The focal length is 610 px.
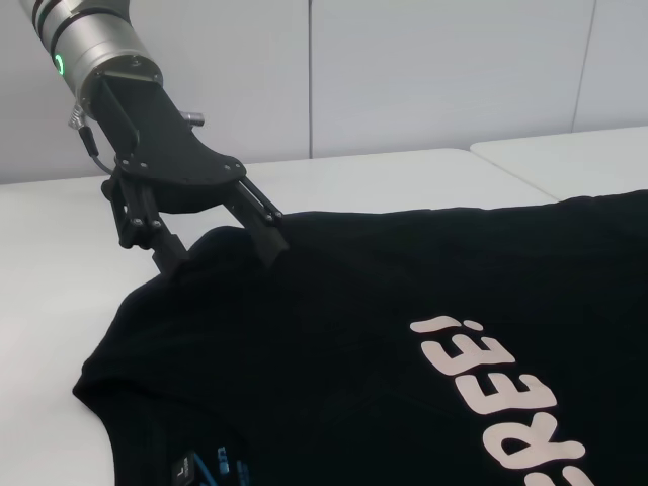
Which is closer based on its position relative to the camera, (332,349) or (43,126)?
(332,349)

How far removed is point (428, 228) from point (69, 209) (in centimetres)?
35.0

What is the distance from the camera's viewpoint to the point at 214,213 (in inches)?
23.54

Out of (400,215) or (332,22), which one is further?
(332,22)

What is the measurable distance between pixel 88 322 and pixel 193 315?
0.07 meters

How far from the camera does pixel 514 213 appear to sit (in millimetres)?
592

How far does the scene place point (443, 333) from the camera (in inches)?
15.88

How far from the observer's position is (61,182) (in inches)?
26.60

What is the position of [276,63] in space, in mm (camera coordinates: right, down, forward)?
(-62, -211, 716)

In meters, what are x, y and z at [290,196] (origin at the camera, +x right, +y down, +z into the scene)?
(-0.042, -0.050, 0.638)

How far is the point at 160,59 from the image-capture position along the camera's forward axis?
2.226 feet

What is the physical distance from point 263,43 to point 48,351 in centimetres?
44.3

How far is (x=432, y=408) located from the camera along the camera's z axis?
33.7 centimetres

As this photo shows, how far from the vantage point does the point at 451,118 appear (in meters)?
0.81

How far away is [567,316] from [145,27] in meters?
0.51

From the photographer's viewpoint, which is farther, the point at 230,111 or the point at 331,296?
the point at 230,111

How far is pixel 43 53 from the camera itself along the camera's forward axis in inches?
25.06

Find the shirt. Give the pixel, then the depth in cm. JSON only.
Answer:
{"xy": [405, 274], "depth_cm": 47.4}
